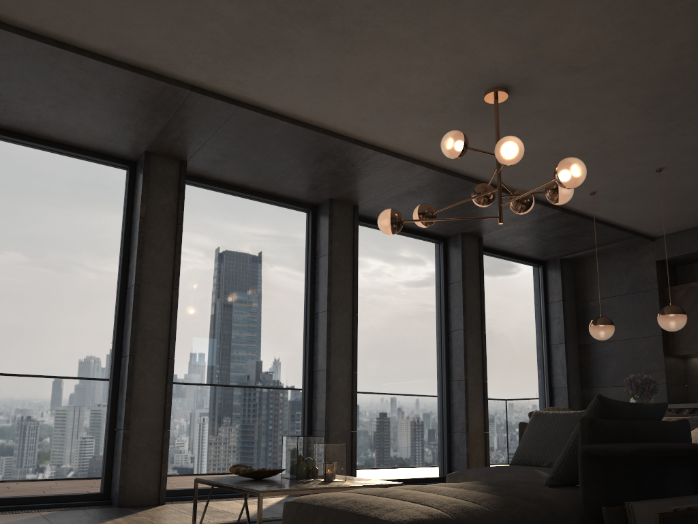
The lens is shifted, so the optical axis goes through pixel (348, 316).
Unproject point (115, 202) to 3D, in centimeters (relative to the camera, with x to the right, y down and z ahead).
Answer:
(-208, -102, 537)

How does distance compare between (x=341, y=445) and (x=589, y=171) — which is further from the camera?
(x=589, y=171)

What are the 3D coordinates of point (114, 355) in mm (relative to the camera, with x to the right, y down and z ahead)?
(-2000, 323, 5142)

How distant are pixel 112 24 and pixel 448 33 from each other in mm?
2080

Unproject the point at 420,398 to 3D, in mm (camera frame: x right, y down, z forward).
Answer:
(831, 943, 7025)

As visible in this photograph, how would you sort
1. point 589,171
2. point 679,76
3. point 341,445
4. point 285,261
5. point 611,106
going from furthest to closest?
point 285,261, point 589,171, point 611,106, point 679,76, point 341,445

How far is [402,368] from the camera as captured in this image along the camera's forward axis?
6940 mm

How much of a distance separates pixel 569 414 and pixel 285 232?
3.43 m

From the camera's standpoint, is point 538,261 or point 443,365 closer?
point 443,365

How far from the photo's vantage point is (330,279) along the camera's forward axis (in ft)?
20.3

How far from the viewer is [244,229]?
606cm

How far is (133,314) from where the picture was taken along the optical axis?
5.02 meters

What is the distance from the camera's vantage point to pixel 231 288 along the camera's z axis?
5882 mm

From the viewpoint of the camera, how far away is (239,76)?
423cm

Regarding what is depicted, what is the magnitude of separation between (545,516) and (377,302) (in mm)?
4722

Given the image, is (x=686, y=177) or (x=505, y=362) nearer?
(x=686, y=177)

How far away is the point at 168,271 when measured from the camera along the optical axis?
17.3 feet

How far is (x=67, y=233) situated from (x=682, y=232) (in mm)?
6869

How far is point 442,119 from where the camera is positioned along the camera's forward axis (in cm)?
480

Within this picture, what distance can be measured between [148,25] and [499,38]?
7.18ft

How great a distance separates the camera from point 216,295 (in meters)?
5.78

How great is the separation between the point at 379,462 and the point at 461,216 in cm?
290

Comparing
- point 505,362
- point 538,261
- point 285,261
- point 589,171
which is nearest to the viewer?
point 589,171
